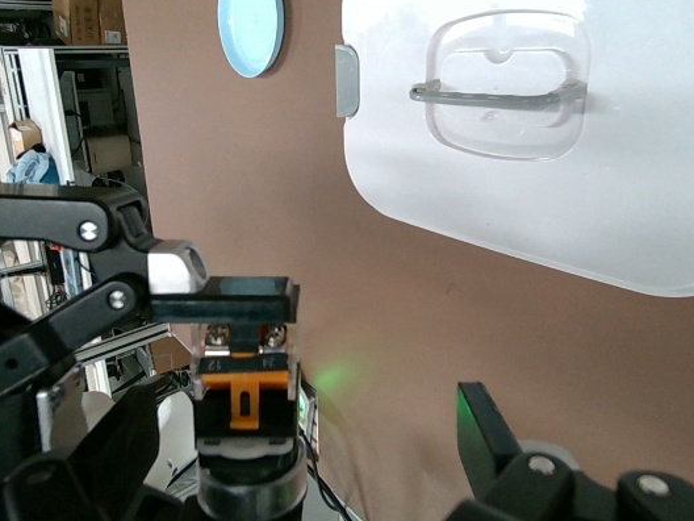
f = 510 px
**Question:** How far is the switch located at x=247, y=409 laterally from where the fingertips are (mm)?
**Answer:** 15 millimetres left

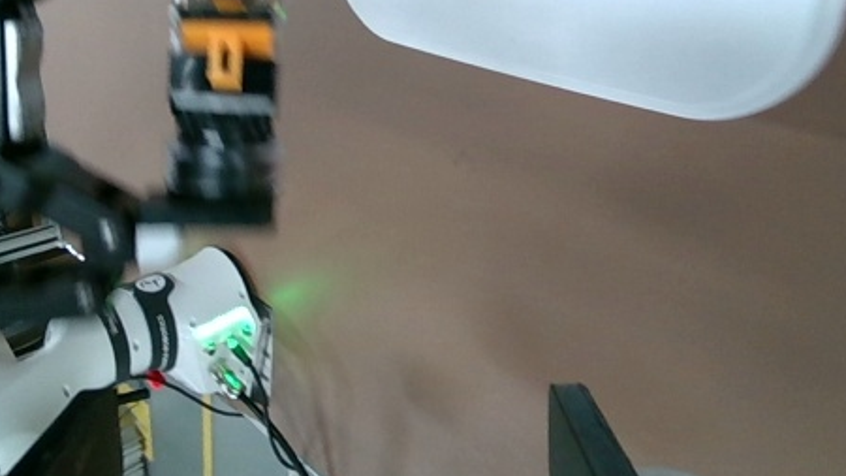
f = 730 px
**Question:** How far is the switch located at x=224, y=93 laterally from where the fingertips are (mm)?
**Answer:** 34 millimetres left

